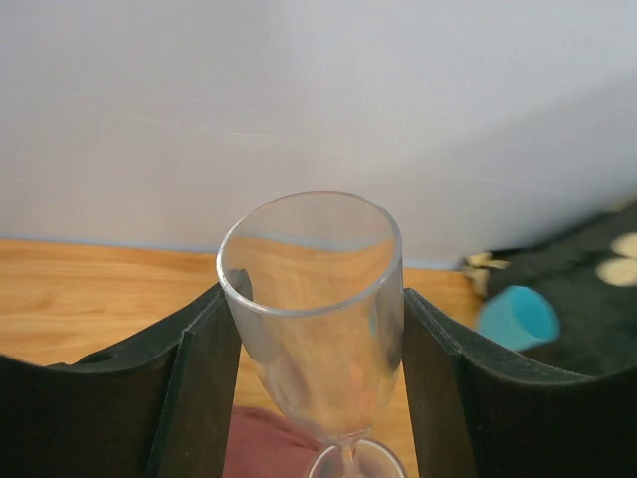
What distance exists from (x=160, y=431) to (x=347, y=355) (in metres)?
0.054

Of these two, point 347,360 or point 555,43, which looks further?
point 555,43

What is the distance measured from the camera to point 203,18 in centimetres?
30.2

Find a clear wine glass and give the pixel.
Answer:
(317, 300)

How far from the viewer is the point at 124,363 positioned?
70 mm

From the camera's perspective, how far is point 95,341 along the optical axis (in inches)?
18.27

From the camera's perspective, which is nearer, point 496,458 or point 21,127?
point 496,458

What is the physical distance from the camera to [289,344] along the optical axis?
4.14 inches

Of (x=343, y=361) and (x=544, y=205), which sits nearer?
(x=343, y=361)

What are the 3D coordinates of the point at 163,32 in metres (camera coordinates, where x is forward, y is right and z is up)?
(0.306, -0.128, 0.167)

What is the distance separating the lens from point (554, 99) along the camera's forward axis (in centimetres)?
43.8

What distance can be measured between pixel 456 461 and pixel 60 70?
39.2 cm

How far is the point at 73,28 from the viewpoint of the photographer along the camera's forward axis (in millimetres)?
293

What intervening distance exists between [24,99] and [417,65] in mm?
356

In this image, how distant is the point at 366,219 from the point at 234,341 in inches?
2.27

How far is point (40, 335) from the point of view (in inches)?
17.52

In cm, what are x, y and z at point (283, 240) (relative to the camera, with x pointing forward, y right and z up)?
(14.2, -1.5, 0.1)

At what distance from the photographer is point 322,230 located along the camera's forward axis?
0.467ft
